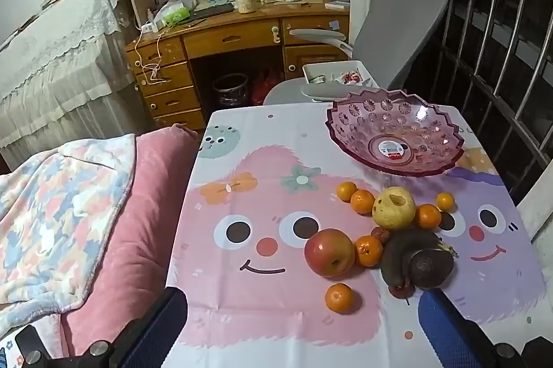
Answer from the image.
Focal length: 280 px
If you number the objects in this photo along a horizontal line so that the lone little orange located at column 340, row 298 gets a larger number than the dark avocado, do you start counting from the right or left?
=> Right.
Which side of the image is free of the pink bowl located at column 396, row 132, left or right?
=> Left.
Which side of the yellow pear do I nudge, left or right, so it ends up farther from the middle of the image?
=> Left.
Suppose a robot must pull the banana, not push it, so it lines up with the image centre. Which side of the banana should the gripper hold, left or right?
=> Left.
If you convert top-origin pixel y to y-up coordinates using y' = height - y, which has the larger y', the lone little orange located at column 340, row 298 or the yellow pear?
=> The yellow pear.
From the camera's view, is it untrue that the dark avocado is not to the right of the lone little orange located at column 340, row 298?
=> Yes.
